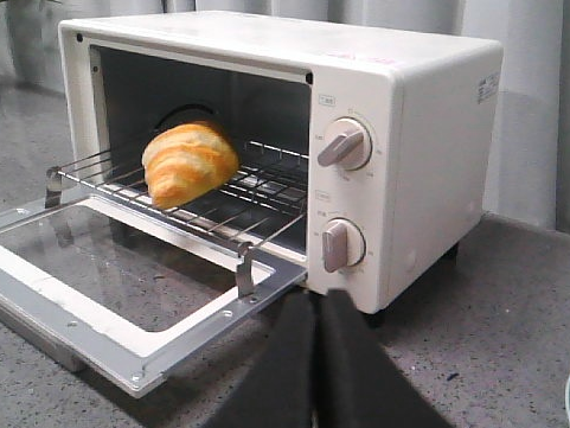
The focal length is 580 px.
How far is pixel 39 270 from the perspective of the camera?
1.556ft

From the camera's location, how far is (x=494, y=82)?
485mm

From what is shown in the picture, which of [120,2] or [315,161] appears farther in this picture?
[120,2]

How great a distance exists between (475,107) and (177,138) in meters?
0.25

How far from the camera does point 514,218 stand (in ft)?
2.10

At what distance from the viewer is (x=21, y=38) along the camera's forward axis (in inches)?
47.51

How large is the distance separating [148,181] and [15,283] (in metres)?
0.12

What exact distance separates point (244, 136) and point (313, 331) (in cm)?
60.1

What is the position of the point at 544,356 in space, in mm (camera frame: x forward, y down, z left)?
(428, 105, -192)

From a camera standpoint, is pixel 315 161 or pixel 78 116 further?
pixel 78 116

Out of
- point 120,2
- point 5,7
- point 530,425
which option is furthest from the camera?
point 5,7

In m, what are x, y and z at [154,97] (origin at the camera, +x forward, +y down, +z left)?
(0.633, -0.126, 0.141)

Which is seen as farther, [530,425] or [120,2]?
[120,2]

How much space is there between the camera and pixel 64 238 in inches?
22.46

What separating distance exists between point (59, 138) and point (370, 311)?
65.9 centimetres

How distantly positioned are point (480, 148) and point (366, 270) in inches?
6.78

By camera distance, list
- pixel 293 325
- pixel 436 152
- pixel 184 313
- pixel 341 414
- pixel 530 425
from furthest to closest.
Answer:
pixel 184 313 > pixel 436 152 > pixel 530 425 > pixel 293 325 > pixel 341 414

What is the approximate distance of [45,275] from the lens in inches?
18.46

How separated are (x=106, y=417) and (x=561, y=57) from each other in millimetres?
520

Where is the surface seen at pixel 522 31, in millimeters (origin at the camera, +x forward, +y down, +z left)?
(567, -185, -240)

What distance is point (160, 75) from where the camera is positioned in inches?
24.81

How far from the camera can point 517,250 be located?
57.6 cm

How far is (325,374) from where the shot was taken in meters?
0.09
